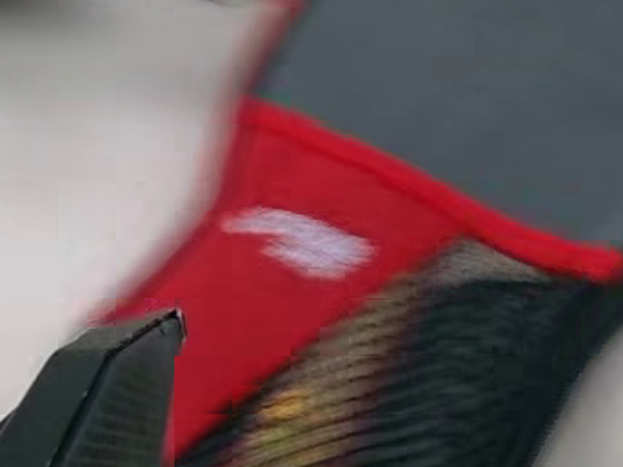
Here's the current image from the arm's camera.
what depth is the spot at (300, 195) at
(in inches) Tell me briefly.
=> Maybe 8.5in.
Find the depth of the spot at (258, 217). (in inches) Tell me briefly.
=> Looks like 8.4in.
Please tell me whether the spot at (138, 349) or the spot at (282, 215) is farther from the camera. Tell me briefly.
=> I'd go with the spot at (282, 215).
what's the real distance the spot at (173, 251) to the spot at (138, 349)
(in inches) Tell me briefly.
=> Estimated: 5.3in.
Camera-to-spot at (173, 251) range, in inches? Tell me briefly.
=> Roughly 8.5in.
What's the range from the camera to the spot at (289, 195), in inches? Tell me briefly.
=> The depth is 8.5in.
